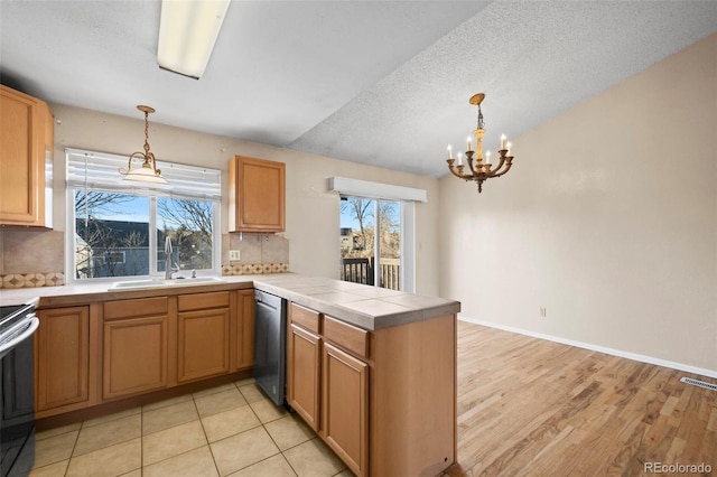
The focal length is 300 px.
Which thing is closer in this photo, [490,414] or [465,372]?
[490,414]

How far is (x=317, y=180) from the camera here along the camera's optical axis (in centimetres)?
375

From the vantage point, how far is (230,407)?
227 cm

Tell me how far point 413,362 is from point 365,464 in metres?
0.51

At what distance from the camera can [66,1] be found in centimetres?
151

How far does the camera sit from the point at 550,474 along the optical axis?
1607 millimetres

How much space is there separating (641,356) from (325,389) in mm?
3504

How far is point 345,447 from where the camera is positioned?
1.54 m

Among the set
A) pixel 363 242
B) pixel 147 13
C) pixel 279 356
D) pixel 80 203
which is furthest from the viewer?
pixel 363 242

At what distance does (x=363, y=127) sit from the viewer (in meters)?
3.39

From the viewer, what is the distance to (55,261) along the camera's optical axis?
2379mm

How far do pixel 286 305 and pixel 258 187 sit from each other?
54.2 inches

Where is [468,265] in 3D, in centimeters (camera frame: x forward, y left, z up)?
(471, -173, -43)

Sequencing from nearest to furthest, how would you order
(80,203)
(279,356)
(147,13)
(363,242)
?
(147,13) → (279,356) → (80,203) → (363,242)

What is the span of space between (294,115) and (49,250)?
2.23 meters

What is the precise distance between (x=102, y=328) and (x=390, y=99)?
10.1 feet

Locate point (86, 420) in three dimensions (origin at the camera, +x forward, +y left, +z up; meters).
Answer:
(2.09, 1.89, -1.27)

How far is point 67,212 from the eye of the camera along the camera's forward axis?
8.02ft

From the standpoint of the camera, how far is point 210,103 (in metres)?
2.49

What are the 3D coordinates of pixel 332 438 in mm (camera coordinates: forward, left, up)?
(1657, 145, -1103)

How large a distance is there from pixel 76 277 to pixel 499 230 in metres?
4.75

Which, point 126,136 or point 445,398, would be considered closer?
point 445,398

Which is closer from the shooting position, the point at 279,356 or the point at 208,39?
the point at 208,39
